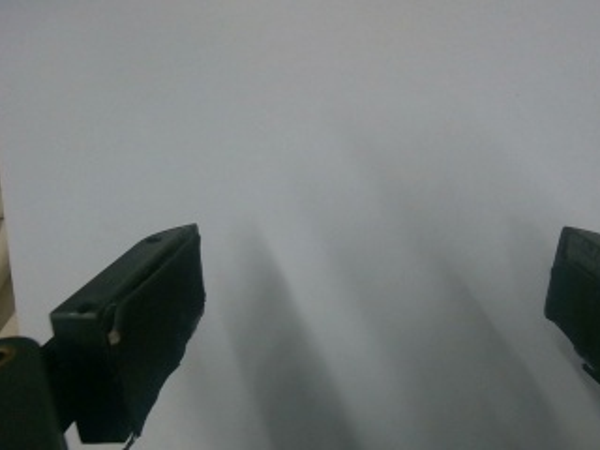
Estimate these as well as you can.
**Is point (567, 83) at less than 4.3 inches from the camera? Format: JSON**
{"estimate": false}

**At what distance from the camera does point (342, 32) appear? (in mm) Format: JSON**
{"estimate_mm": 181}

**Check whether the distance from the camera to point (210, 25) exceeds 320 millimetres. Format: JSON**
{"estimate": false}

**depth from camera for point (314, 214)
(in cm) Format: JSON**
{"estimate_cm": 14}

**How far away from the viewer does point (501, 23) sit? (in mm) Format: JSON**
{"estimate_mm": 170}

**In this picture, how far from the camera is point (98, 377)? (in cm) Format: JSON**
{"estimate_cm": 6}

